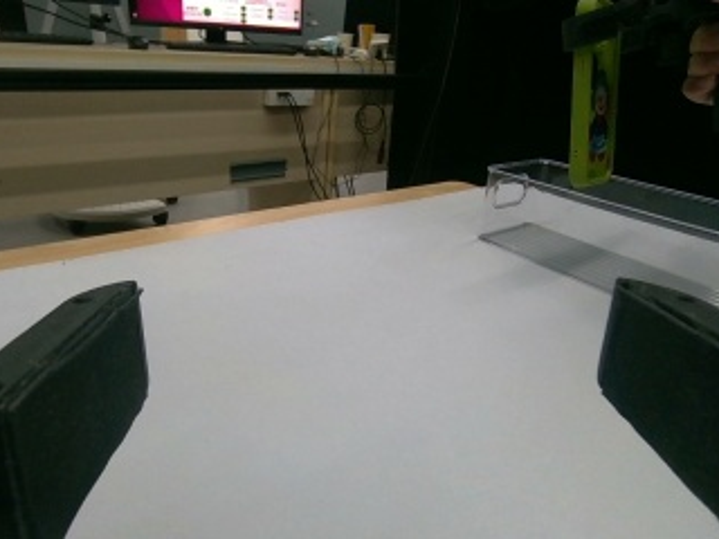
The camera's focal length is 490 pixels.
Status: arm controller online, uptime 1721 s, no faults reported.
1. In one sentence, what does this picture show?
A gripper's view of a white table where a green object is being held over a clear container, with a desk and monitor in the background.
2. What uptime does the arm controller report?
1721 s
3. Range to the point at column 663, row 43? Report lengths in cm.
38.8 cm
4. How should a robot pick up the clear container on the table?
Gently, by its rim or handle
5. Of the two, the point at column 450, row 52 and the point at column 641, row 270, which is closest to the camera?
The point at column 641, row 270
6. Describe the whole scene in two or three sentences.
Two dark gripper fingers frame a mostly empty white tabletop with a wooden edge. On the right, a clear open container sits on the table, with a flat green object with a cartoon figure on it held above it by a dark gripper. Behind the table is a desk with a lit monitor, cables and a few small items.
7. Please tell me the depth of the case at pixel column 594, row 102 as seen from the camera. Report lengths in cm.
42.1 cm
